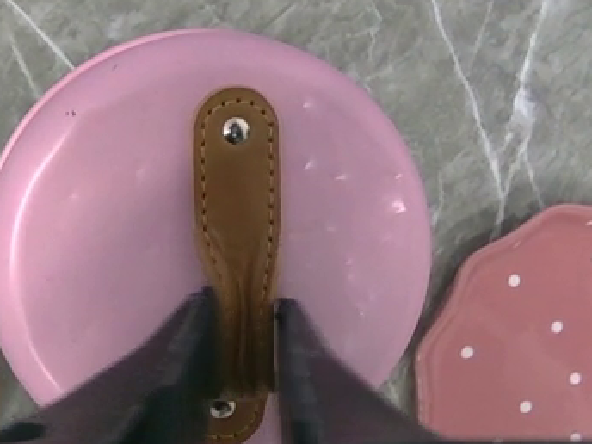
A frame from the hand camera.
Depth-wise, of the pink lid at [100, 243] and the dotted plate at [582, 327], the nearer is the pink lid.
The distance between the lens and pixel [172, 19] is 31.4 cm.
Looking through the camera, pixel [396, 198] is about 16.5 cm away.
